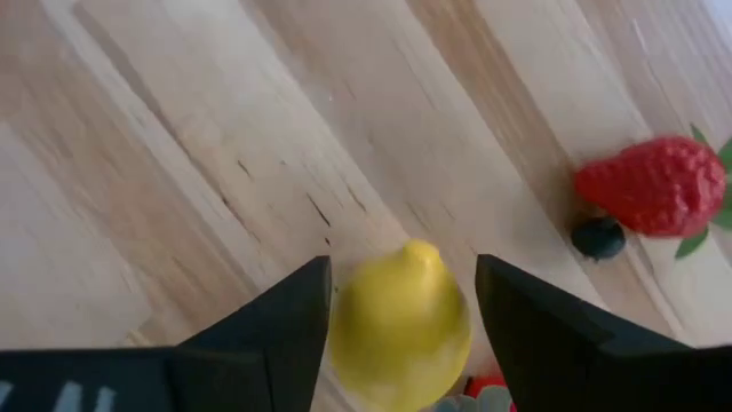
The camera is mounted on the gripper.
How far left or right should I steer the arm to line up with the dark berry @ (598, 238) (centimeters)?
Roughly 6.5 cm to the right for the dark berry @ (598, 238).
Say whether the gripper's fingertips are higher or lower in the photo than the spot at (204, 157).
In the photo, the gripper's fingertips appear lower than the spot at (204, 157).
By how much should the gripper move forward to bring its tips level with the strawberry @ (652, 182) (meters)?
0.005 m.
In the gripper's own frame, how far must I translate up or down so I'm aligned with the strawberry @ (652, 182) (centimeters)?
The up/down move of the end effector in its own frame that lines it up with the strawberry @ (652, 182) is 2.6 cm up.
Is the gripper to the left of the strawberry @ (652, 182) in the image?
Yes.
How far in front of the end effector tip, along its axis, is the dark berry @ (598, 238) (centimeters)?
About 1.7 cm along the axis.
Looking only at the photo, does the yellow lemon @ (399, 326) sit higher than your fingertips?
No.
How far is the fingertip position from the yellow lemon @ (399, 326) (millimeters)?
The yellow lemon @ (399, 326) is 17 mm away.
